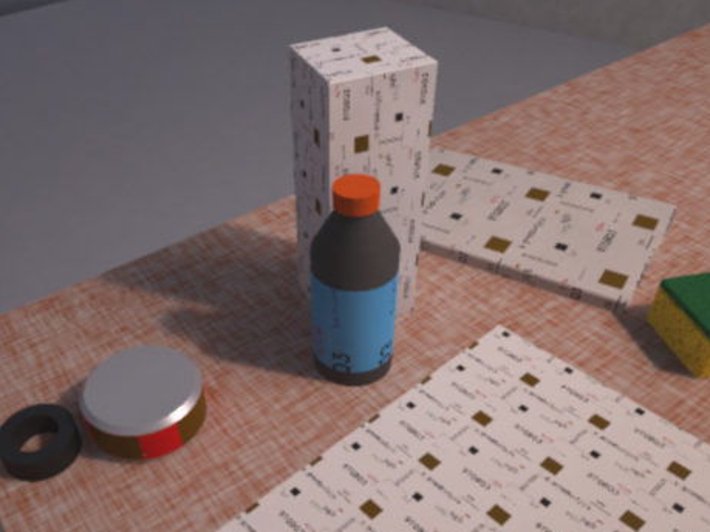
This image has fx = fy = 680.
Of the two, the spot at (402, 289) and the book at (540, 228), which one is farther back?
The book at (540, 228).

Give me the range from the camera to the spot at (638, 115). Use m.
0.861 m.

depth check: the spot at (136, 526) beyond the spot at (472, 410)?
No.

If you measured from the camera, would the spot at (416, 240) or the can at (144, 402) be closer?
The can at (144, 402).

